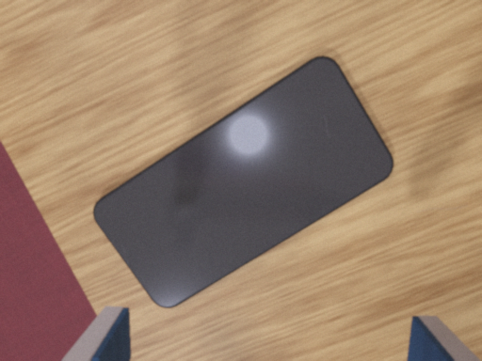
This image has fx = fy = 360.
Am I closer to the phone at 246,183 or to the point at 430,219? Tell me briefly.
The phone at 246,183 sits closer.
What distance is the point at 70,152 from the robot's fingertips? Tell me briefly.
Around 137 millimeters, I'd say.
How much space is there between your fingertips and the point at 345,39? Tell me briefly.
Estimated at 142 millimeters.
